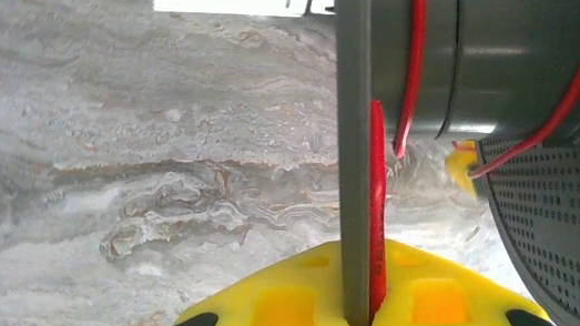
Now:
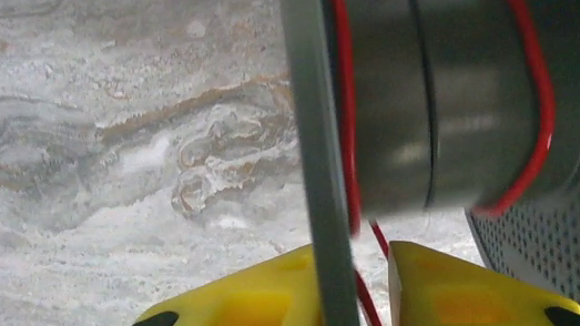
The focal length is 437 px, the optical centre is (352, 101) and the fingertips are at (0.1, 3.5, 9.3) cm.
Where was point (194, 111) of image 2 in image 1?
[150, 173]
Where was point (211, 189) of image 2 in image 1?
[142, 238]
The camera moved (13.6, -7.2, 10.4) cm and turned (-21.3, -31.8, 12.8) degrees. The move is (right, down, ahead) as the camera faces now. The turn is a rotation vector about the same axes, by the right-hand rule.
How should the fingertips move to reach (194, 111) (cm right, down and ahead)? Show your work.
In image 1: (150, 173)
Lens distortion: small
Corrected for the turn = (150, 173) rotated by (21.3, 31.8, -12.8) degrees = (407, 20)
Parallax in x = 407 - 194 = 213 px
Pixels from centre = 407 - 352 = 55 px
Depth = (focal length × move right - pixels from centre × move ahead) / parallax = (437 × 13.6 - 55 × 10.4) / 213 = (5943.2 - 572) / 213 = 5371.2 / 213 = 25.2 cm
Right of the camera = (x - centre x) × depth / focal length = (194 - 352) × 25.2 / 437 = -9.1 cm
Down from the camera = (y - centre y) × depth / focal length = (111 - 101) × 25.2 / 437 = 0.6 cm
From the fingertips = (right, down, depth) - fingertips = (-9.1, 0.6, 25.2) - (0.1, 3.5, 9.3) = (-9.2, -2.9, 15.9) cm
Between the fingers? no
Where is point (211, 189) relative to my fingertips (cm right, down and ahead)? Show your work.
In image 1: (142, 238)
Lens distortion: small
Corrected for the turn = (142, 238) rotated by (21.3, 31.8, -12.8) degrees = (416, 76)
Parallax in x = 416 - 211 = 205 px
Pixels from centre = 416 - 352 = 64 px
Depth = (focal length × move right - pixels from centre × move ahead) / parallax = (437 × 13.6 - 64 × 10.4) / 205 = (5943.2 - 665.6) / 205 = 5277.6 / 205 = 25.7 cm
Right of the camera = (x - centre x) × depth / focal length = (211 - 352) × 25.7 / 437 = -8.3 cm
Down from the camera = (y - centre y) × depth / focal length = (189 - 101) × 25.7 / 437 = 5.2 cm
From the fingertips = (right, down, depth) - fingertips = (-8.3, 5.2, 25.7) - (0.1, 3.5, 9.3) = (-8.4, 1.7, 16.4) cm
Between the fingers? no
